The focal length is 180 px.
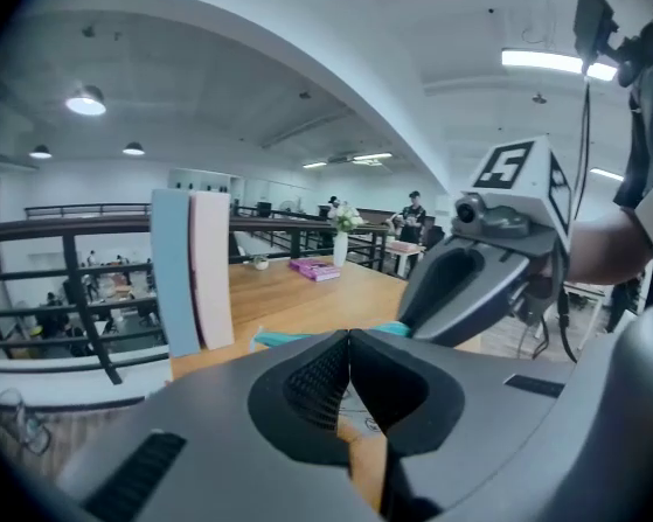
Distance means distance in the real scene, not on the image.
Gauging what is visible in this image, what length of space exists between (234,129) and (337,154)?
3.245 m

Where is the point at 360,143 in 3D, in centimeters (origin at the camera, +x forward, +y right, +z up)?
(427.3, 91.0, 332.8)

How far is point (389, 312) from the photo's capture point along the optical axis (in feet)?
1.948

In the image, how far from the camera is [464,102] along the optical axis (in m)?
1.755

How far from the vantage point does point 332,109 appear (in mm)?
2967

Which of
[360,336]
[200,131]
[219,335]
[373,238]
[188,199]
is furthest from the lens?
[200,131]

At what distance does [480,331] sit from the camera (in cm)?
9.1

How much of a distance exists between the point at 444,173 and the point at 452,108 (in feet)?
4.926

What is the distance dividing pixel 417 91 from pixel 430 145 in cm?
95.4

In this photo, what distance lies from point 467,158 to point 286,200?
5526mm

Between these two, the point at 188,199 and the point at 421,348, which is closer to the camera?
the point at 421,348

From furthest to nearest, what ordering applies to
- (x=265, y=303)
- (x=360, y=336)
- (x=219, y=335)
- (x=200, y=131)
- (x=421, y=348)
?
(x=200, y=131) → (x=265, y=303) → (x=219, y=335) → (x=360, y=336) → (x=421, y=348)

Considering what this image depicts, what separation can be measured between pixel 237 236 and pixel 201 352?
19.041 feet

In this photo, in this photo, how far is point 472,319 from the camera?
88mm

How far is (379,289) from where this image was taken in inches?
31.33

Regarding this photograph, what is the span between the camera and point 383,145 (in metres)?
4.151

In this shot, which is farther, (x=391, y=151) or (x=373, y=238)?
(x=391, y=151)

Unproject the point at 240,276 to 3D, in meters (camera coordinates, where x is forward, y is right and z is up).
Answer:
(0.736, -0.374, -0.069)

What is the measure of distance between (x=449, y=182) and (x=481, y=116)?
1.967m

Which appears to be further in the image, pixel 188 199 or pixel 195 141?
pixel 195 141

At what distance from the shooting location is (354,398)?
0.870 feet

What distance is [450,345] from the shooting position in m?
0.095

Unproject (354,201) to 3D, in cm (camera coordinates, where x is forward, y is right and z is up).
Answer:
(534.7, 87.8, 189.8)
